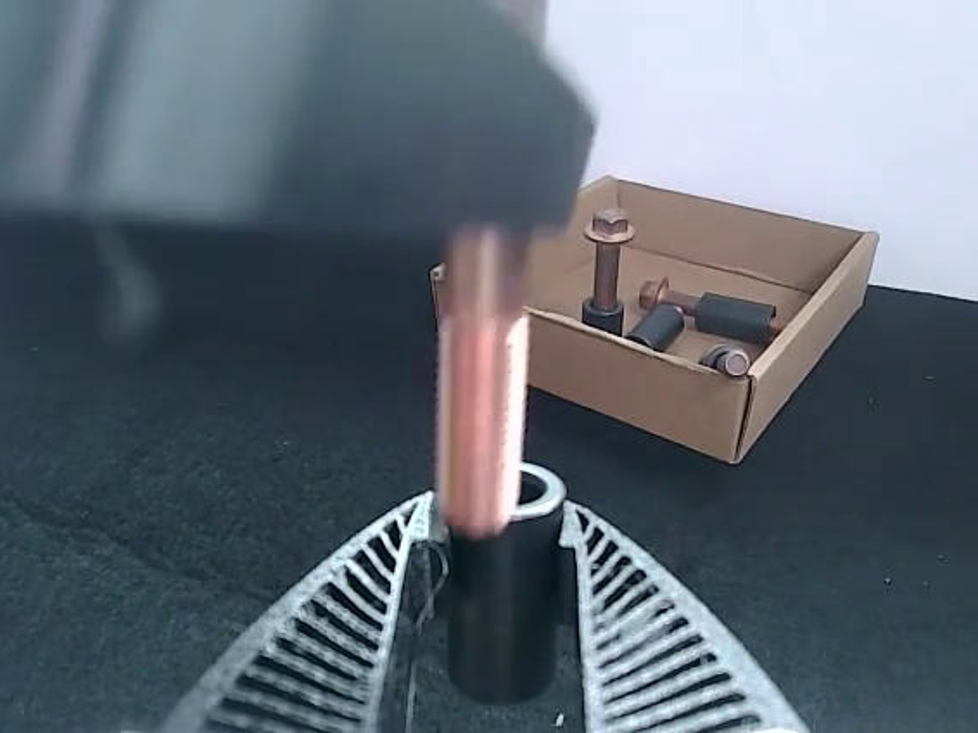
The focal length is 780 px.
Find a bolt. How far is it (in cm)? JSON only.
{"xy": [609, 229], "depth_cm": 30.4}
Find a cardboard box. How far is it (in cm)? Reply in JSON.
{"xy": [800, 267], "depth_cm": 40.5}
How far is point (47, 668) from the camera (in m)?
0.229
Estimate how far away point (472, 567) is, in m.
0.121
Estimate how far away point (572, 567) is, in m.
0.120
